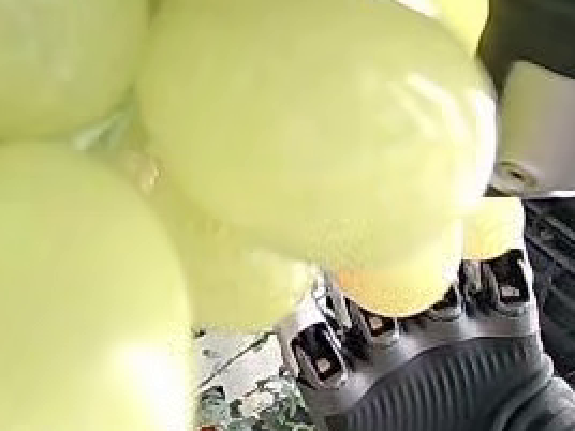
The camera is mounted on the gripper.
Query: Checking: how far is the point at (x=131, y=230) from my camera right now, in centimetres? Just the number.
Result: 6.4
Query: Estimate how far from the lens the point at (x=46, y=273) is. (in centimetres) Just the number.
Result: 5.6
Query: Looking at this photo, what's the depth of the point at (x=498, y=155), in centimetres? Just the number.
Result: 9.5
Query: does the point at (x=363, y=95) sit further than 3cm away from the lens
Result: Yes
